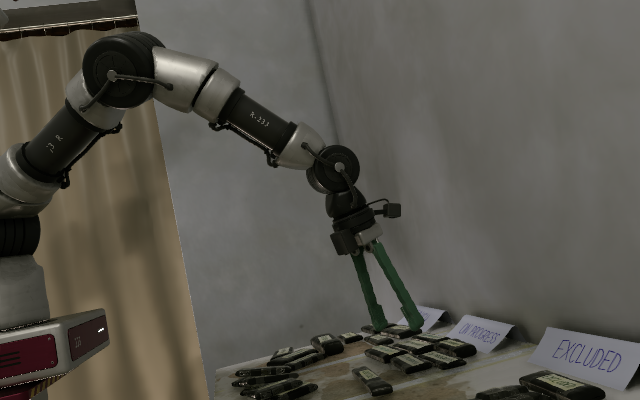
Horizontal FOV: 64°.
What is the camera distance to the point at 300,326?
6.190ft

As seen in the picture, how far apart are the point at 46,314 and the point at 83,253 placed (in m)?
1.035

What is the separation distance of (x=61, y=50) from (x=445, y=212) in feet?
5.198

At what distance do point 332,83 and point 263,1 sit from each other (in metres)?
0.447

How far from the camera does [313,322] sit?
189.8cm

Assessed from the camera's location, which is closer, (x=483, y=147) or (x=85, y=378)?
(x=483, y=147)

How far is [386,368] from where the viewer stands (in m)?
0.998

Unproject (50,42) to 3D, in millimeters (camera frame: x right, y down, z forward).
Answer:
(-1015, -593, 1918)

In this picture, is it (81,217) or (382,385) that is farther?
(81,217)

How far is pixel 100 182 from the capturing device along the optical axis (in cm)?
186.7

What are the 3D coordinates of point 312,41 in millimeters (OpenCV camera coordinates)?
(-30, -636, 2042)

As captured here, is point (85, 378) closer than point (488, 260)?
No

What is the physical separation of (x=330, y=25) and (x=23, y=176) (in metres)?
1.292

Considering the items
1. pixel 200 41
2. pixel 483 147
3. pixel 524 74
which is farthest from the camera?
pixel 200 41

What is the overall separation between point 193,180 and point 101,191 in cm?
33.5

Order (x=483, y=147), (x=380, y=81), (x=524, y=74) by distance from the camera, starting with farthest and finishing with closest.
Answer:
(x=380, y=81), (x=483, y=147), (x=524, y=74)

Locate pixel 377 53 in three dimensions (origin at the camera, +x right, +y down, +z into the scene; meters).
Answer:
(0.162, -0.414, 1.439)

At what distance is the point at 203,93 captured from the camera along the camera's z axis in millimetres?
727

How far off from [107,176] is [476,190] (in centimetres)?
137.7

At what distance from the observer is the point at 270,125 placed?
29.79 inches

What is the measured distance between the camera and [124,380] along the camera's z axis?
1.809 metres

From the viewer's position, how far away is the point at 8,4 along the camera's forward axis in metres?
1.843

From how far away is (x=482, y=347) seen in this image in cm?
98.4
